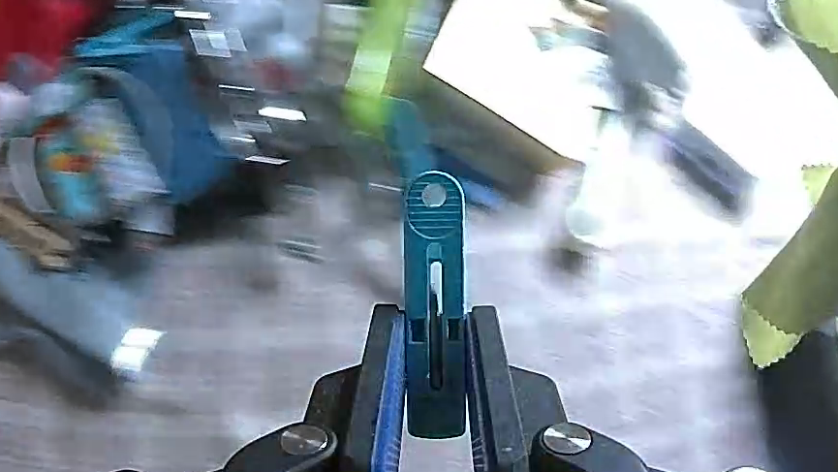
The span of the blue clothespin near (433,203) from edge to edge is 12 mm.
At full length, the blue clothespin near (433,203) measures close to 55 mm.
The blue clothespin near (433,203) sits 122 mm from the camera.
